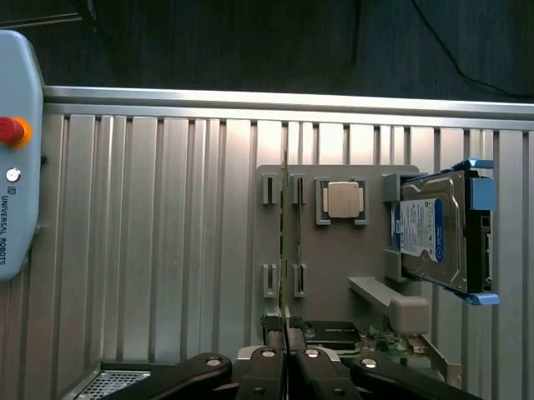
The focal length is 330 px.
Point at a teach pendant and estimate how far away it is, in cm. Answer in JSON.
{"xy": [17, 150], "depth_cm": 37.7}
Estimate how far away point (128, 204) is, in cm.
41.2
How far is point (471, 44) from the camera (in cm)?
133.0
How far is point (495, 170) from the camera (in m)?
0.429
